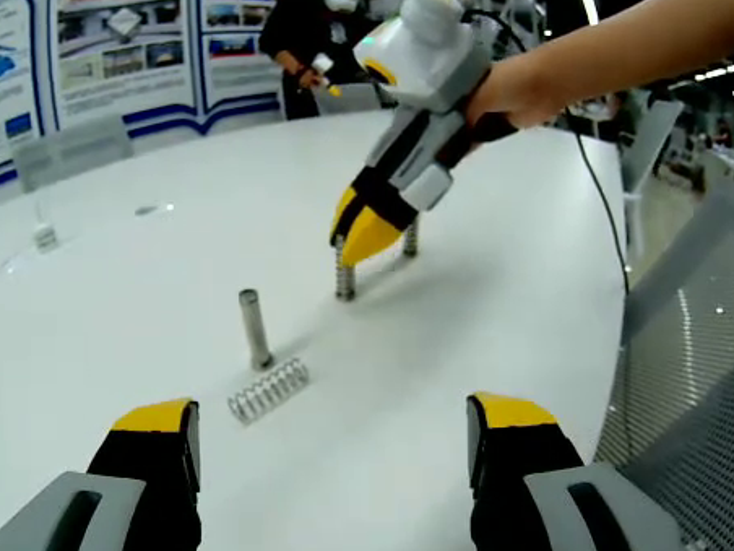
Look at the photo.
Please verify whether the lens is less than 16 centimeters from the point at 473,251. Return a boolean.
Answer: False
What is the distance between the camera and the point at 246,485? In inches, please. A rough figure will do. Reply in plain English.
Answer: The z-distance from the camera to the point at 246,485 is 6 inches.
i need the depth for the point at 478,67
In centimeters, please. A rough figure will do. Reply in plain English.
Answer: The depth of the point at 478,67 is 18 centimeters.
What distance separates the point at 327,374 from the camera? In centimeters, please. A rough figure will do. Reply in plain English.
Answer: The distance between the lens and the point at 327,374 is 22 centimeters.
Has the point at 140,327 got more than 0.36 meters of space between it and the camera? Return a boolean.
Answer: False
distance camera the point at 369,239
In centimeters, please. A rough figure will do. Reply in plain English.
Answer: The point at 369,239 has a depth from the camera of 24 centimeters.
